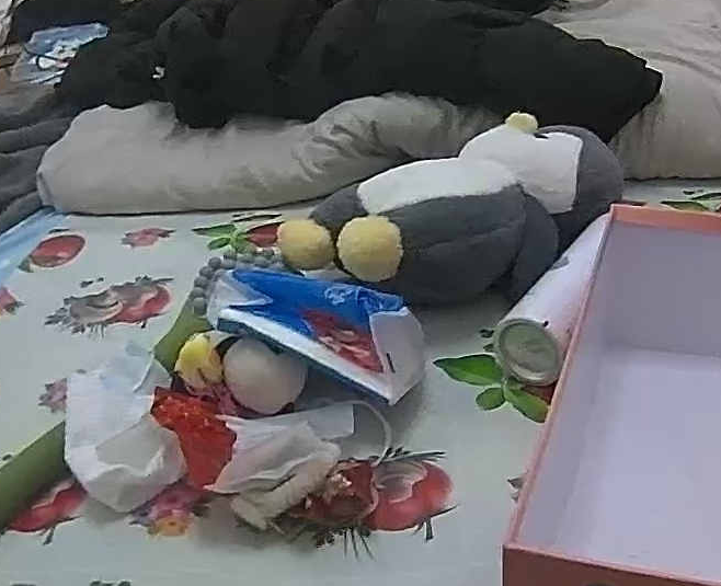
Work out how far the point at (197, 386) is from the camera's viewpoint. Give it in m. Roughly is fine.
0.57 m.
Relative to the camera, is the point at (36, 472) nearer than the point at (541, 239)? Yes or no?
Yes.
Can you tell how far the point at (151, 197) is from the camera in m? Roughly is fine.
0.92 m.
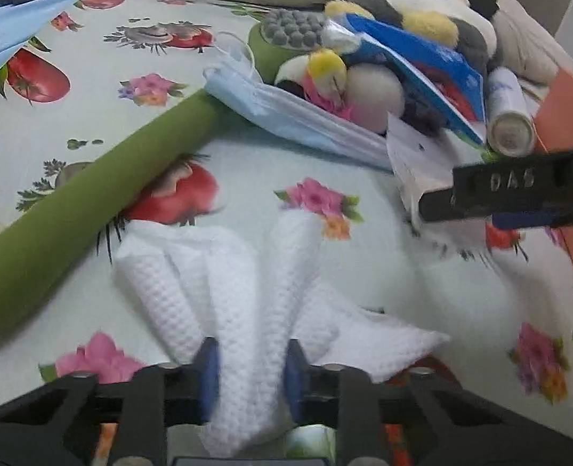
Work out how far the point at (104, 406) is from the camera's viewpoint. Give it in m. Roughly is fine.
0.08 m.
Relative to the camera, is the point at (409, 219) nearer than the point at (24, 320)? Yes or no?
No.
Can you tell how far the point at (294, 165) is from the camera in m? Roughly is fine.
0.28 m.
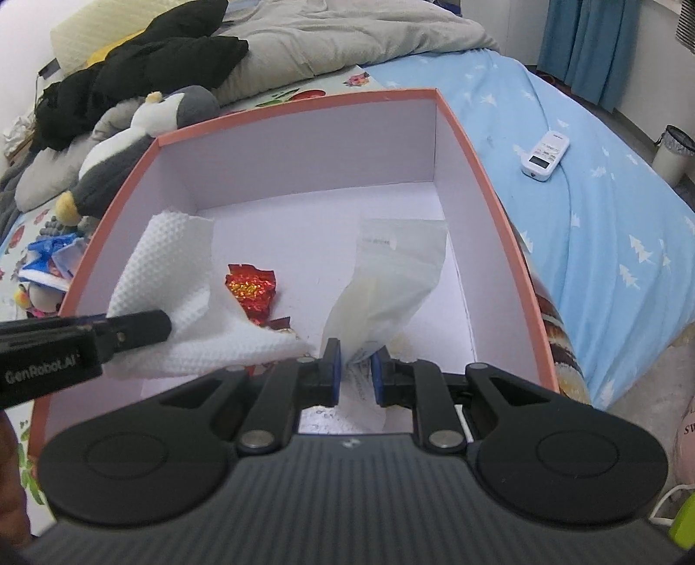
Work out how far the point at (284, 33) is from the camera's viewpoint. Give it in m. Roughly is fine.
0.53 m.
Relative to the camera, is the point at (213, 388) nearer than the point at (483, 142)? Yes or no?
Yes.
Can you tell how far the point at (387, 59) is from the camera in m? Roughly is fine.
0.59 m.
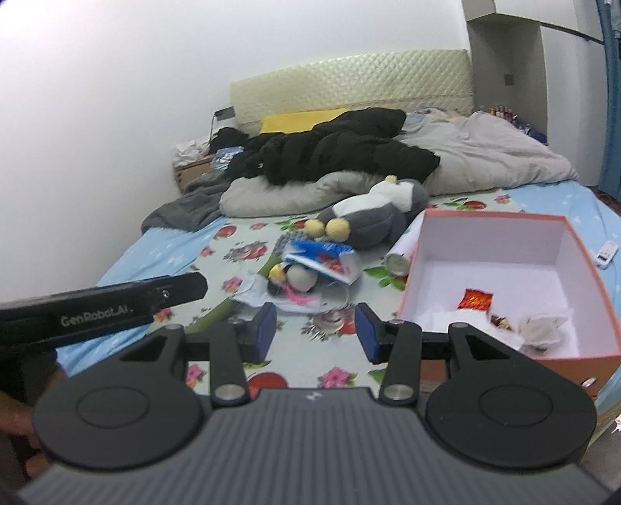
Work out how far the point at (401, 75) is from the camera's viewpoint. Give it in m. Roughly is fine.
1.74 m.
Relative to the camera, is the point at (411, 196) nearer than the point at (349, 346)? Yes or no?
No.
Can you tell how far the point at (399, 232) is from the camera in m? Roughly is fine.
0.64 m.
